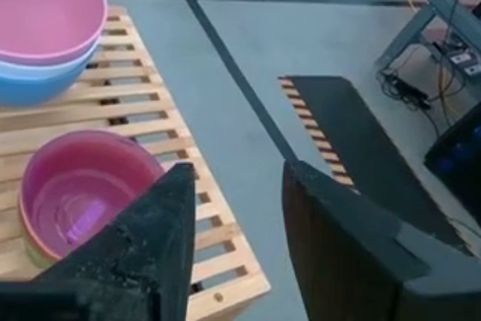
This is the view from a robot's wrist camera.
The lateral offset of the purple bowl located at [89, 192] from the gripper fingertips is 9.6 cm to the left.
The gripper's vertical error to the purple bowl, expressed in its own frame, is 16.4 cm down.
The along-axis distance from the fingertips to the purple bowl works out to 26.1 cm.
